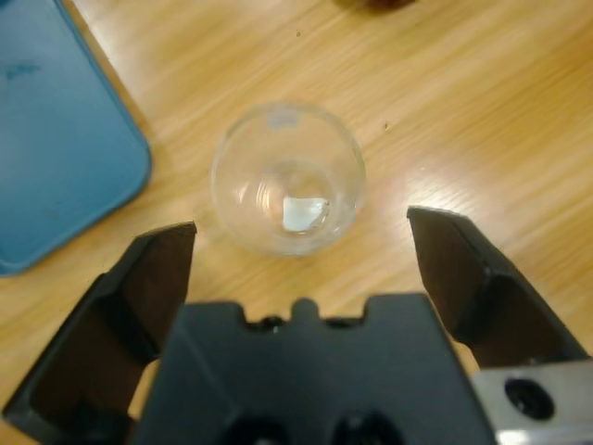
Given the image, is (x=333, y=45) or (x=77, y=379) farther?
(x=333, y=45)

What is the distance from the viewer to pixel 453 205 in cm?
20.6

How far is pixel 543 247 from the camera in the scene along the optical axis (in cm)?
20.3

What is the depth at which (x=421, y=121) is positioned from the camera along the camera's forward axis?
207 millimetres

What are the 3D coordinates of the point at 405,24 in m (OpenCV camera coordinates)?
(0.078, -0.164, 0.207)

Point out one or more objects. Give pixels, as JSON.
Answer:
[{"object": "glass", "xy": [287, 177]}]

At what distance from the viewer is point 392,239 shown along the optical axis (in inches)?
8.19

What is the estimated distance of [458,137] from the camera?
0.675 feet

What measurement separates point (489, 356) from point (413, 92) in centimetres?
19.6

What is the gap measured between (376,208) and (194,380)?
0.19 m

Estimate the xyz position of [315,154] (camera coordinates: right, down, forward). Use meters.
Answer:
(0.010, -0.066, 0.211)

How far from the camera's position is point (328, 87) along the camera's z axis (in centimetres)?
21.0

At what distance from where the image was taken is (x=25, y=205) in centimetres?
22.0

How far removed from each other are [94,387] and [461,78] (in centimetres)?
27.0

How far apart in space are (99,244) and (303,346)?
0.771ft

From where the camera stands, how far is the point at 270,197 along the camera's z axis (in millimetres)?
212

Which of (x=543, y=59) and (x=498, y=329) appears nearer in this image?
(x=498, y=329)
